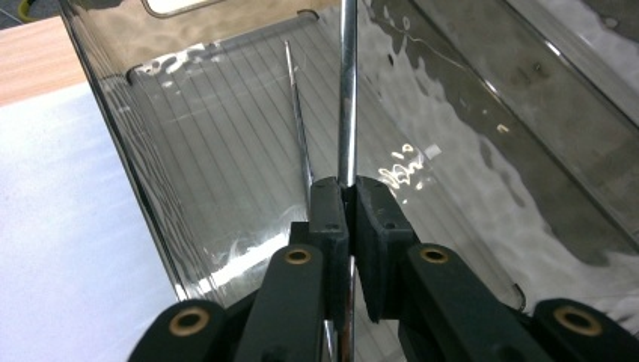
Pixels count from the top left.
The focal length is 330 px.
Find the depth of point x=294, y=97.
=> The range from the camera to point x=294, y=97 is 22.4 cm.
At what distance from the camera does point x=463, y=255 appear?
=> Point x=463, y=255 lies at roughly 19.2 cm from the camera.
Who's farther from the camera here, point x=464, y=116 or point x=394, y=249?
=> Of point x=464, y=116 and point x=394, y=249, the one sitting further away is point x=464, y=116.
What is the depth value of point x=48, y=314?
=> Measured from the camera, point x=48, y=314 is 16.1 cm away.
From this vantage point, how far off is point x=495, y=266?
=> Point x=495, y=266 appears at a camera distance of 19.2 cm.
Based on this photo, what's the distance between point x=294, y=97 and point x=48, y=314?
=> The direct distance between point x=294, y=97 and point x=48, y=314 works out to 18.2 cm.
